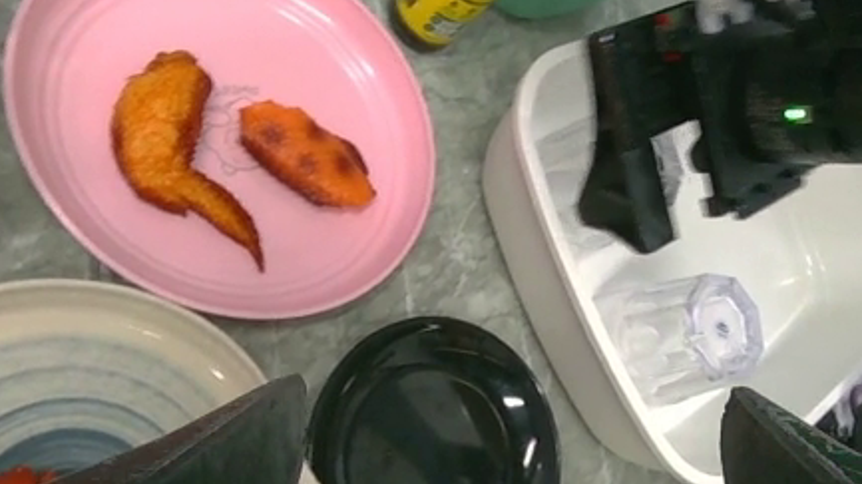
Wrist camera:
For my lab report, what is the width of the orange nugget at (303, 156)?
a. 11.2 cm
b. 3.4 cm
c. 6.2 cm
b
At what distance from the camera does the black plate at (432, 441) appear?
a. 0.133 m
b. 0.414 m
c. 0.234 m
b
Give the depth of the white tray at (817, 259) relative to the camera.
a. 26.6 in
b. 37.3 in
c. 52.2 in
a
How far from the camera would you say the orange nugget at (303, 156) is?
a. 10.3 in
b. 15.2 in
b
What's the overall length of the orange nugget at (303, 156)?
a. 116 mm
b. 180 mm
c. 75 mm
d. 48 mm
c
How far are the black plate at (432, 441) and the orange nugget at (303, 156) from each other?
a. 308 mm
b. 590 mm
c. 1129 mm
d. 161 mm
d
